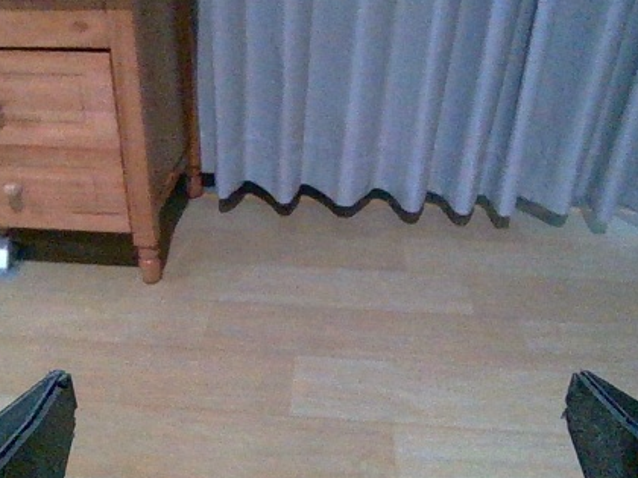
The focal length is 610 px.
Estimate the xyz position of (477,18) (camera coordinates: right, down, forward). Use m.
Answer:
(0.268, -0.374, 1.063)

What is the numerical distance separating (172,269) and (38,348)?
289mm

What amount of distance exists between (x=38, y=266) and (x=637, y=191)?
1.147 m

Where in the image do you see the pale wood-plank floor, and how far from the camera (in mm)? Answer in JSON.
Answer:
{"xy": [389, 345], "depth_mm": 958}

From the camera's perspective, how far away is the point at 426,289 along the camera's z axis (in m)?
1.096

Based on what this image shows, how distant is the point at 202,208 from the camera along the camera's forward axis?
1.310 metres

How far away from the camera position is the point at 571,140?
1.138m

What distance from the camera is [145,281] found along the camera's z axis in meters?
1.063

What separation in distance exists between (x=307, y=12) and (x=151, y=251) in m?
0.494

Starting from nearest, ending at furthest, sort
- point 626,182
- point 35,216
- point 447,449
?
1. point 447,449
2. point 35,216
3. point 626,182

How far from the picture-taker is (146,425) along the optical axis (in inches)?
30.85

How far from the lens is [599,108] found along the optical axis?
3.641 feet

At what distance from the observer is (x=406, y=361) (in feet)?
3.045

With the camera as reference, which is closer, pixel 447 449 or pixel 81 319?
pixel 447 449

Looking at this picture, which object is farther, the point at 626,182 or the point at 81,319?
the point at 626,182

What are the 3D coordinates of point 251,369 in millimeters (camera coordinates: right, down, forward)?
(-102, 196, 896)

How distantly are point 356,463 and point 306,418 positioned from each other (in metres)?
0.099

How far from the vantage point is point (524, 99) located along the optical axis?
1098mm
